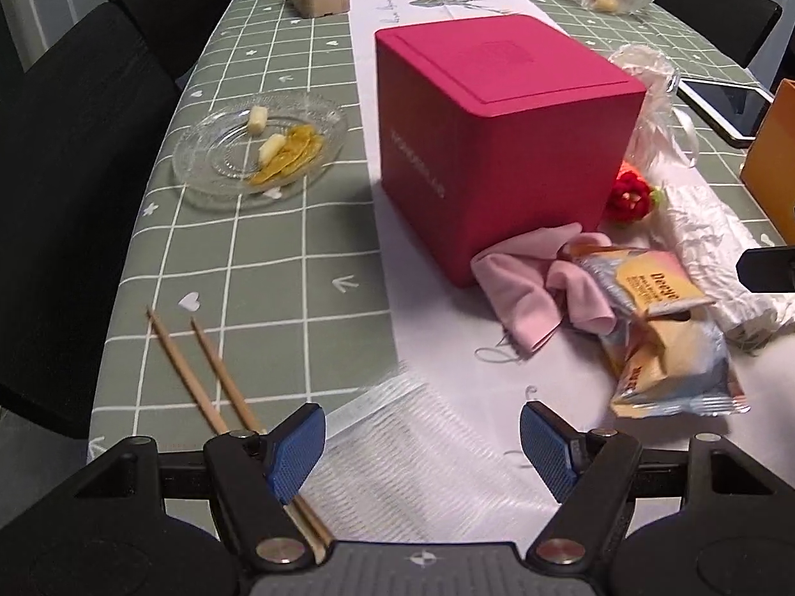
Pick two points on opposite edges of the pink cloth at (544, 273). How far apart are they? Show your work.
Actual size: about 5.5 cm
Edge pixels: (534, 231), (558, 325)
Size in pixels = sqrt((558 - 534)^2 + (325 - 231)^2) = 97 px
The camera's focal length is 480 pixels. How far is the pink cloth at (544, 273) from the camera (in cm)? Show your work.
Distance from the camera = focal length * actual size / size in pixels = 480 * 5.5 / 97 = 27.2 cm
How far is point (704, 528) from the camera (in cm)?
5.7
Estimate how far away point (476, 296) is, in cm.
27.7
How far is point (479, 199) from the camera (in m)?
0.227
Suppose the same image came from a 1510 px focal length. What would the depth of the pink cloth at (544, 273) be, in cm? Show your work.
Distance from the camera = focal length * actual size / size in pixels = 1510 * 5.5 / 97 = 85.6 cm
